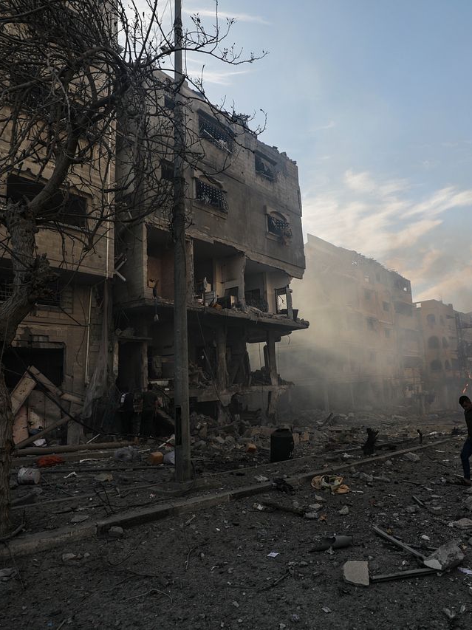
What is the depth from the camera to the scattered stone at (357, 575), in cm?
389.6
